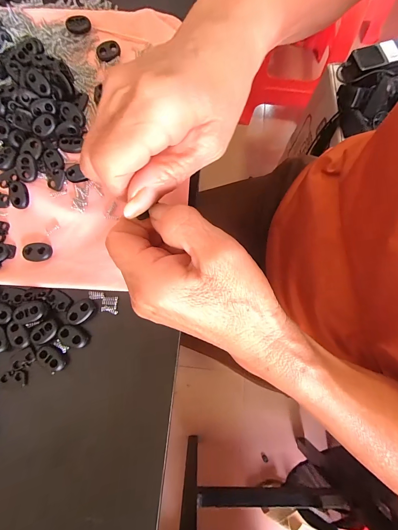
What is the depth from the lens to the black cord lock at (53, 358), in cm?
19.1
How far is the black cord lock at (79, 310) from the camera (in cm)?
19.8
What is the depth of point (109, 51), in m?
0.241
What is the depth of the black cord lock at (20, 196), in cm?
21.5
